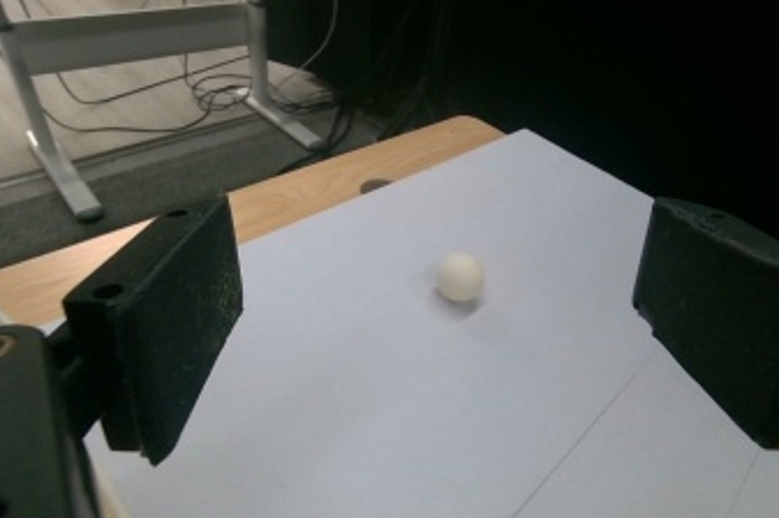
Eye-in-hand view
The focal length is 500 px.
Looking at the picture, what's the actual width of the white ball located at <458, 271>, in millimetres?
Around 37 millimetres across.
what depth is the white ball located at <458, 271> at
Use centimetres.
I'd say 39.9 centimetres.
